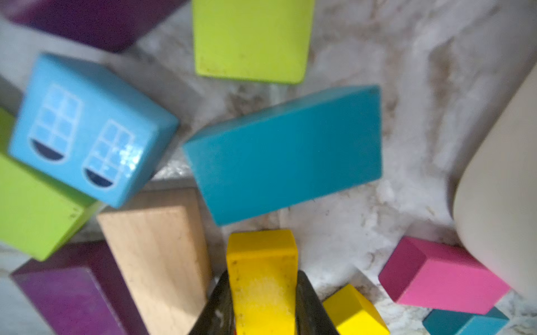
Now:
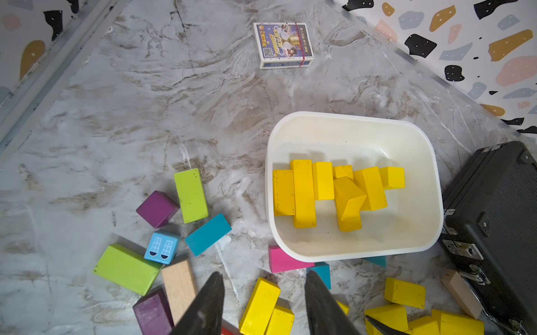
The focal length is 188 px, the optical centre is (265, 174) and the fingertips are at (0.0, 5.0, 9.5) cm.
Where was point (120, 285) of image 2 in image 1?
out of view
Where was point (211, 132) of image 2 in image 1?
out of view
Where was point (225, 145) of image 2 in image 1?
out of view
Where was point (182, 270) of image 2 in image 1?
[170, 232]
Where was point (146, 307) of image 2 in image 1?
[54, 287]
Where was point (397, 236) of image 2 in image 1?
out of view
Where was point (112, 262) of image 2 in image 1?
out of view
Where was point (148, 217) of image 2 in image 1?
out of view
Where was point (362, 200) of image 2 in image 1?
out of view
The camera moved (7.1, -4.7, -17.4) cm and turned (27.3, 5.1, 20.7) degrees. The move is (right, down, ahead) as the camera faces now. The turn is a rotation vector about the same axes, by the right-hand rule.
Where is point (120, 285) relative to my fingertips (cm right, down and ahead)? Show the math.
Same point in image 1: out of view, so can't triangulate
Estimated depth: about 20.4 cm
Right of the camera: about -15.8 cm
Down from the camera: about 11.3 cm
Offset = (right, down, depth) - fingertips = (-15.8, 11.3, 20.4) - (0.0, 5.0, 9.5) = (-15.8, 6.3, 10.9) cm
Between the fingers? no
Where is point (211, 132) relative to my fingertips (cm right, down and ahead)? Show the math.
Same point in image 1: out of view, so can't triangulate
Estimated depth: about 26.0 cm
Right of the camera: about -7.5 cm
Down from the camera: about -5.4 cm
Offset = (right, down, depth) - fingertips = (-7.5, -5.4, 26.0) - (0.0, 5.0, 9.5) = (-7.5, -10.4, 16.5) cm
Between the fingers? no
